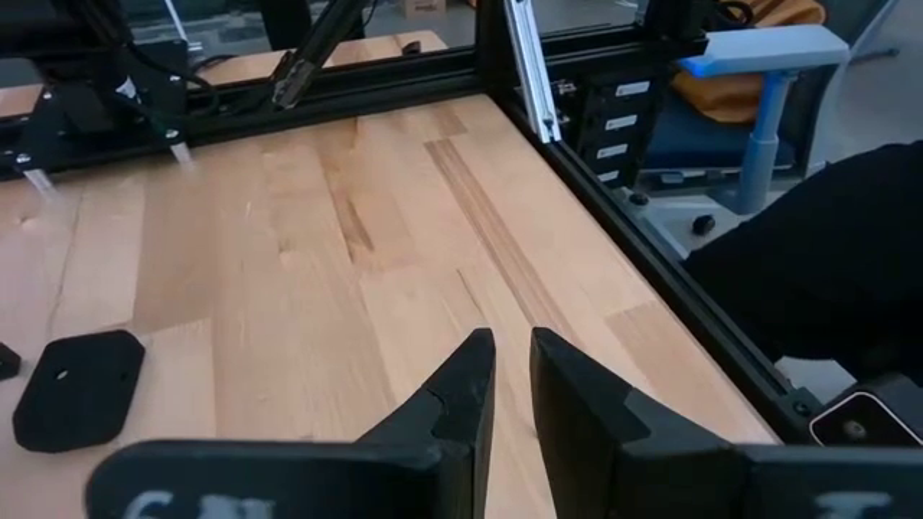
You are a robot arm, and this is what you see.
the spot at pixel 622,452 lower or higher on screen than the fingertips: lower
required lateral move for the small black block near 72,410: left
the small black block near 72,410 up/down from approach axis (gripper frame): down by 0.094 meters
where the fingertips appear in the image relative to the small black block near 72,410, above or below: above
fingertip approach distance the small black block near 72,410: 0.097 meters
